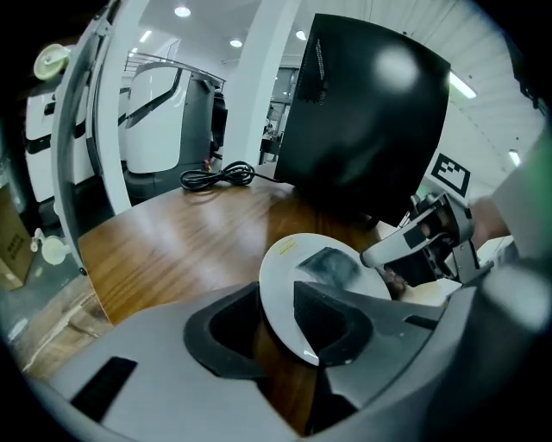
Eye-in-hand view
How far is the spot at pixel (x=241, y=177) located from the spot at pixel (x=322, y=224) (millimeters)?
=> It's about 225mm.
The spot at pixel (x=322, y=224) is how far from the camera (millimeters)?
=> I'd say 262mm.
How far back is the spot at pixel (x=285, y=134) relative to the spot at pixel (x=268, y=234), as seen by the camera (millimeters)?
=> Just about 78mm.
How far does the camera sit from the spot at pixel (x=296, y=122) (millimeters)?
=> It's roughly 255mm from the lens.
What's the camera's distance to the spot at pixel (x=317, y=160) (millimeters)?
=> Close to 283mm.
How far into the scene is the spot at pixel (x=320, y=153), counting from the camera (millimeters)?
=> 274mm, roughly.
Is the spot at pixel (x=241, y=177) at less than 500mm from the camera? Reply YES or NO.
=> YES
